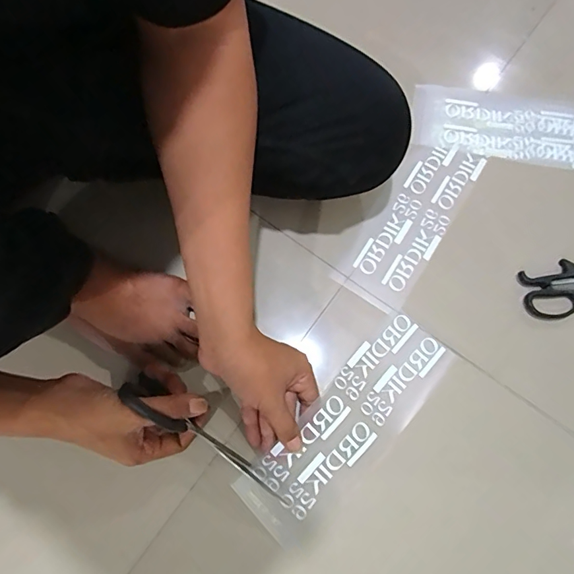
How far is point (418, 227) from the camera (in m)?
0.547
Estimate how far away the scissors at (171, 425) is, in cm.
44.5
